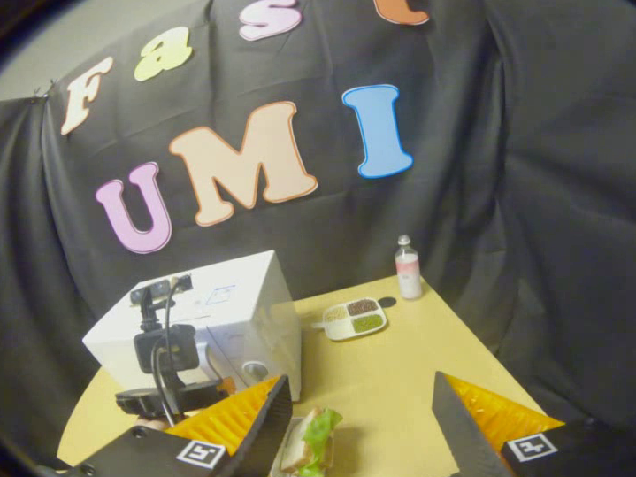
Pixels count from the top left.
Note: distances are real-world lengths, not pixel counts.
Measured point to point, pixel (209, 311) and pixel (117, 272) are 664 mm apart.
Measured from the camera, pixel (566, 289) is 567 mm away.
Seen from the camera, of pixel (209, 311) and pixel (526, 245) the further one is pixel (526, 245).
The direct distance between pixel (404, 396) and pixel (566, 289) works out to 596 mm.
For pixel (504, 87) versus pixel (117, 272), closer to the camera is pixel (504, 87).
The camera's distance to pixel (404, 396) comes out to 419 mm.
Taking depth into account, pixel (526, 245) and pixel (225, 79) are 1081 mm apart.
